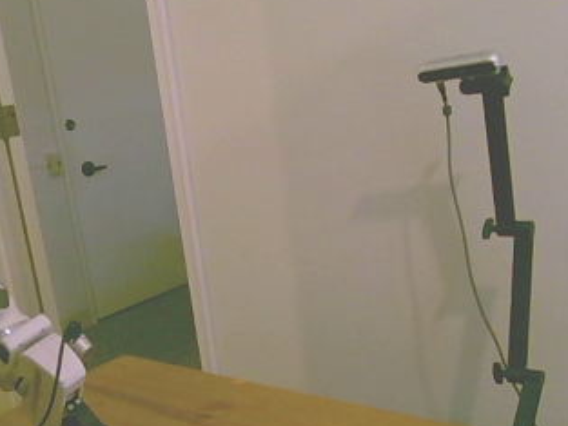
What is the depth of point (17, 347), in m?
0.85
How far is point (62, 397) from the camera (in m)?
0.86
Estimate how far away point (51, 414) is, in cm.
90.4
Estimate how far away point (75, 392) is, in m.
0.88
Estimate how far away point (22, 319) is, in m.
0.92
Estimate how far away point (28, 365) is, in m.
0.87
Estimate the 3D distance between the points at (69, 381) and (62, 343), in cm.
4.9
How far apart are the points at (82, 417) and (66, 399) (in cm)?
3.0
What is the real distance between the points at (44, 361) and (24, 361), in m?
0.04
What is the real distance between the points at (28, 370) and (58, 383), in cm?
6.8
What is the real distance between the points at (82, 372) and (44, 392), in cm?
7.4
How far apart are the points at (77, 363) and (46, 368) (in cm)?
3.6
